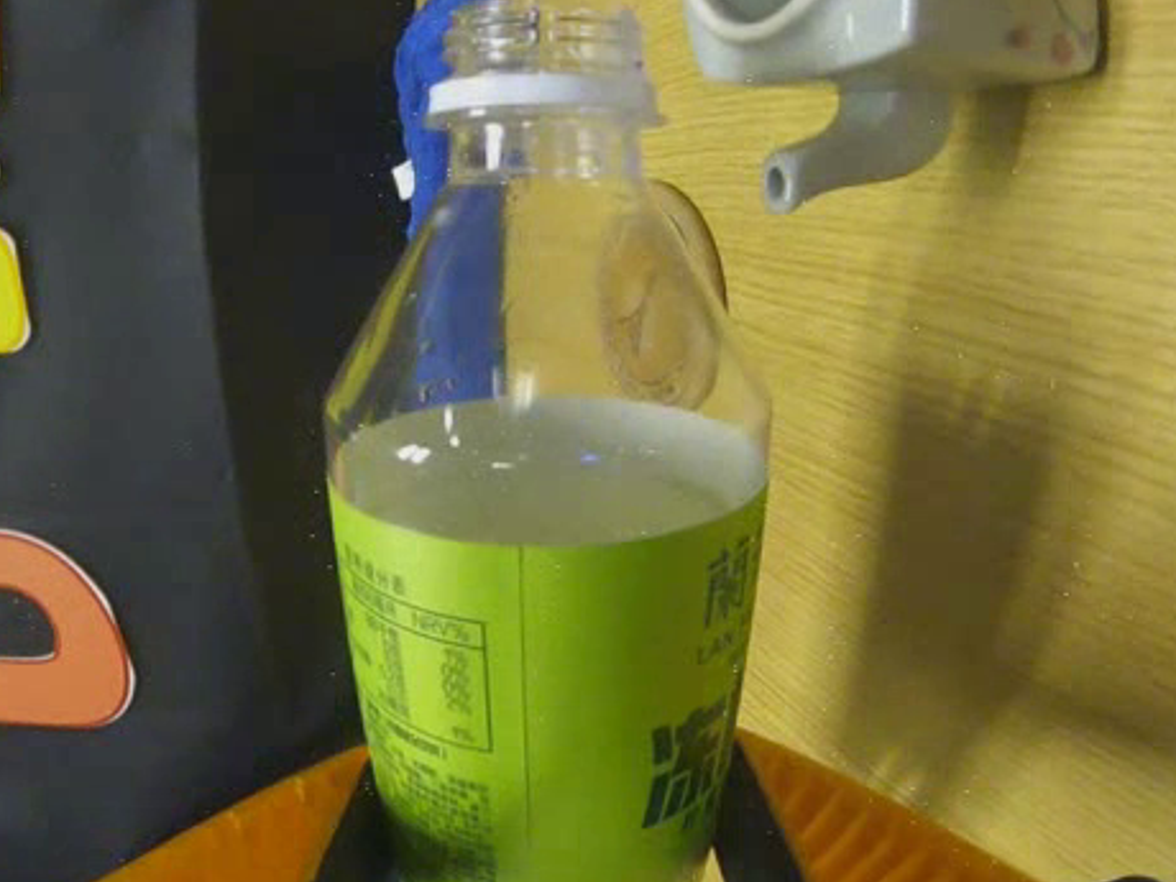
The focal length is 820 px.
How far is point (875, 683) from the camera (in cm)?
19.9
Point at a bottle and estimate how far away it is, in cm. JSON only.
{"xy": [545, 407], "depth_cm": 8.9}
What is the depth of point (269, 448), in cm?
63.6
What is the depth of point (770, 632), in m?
0.251
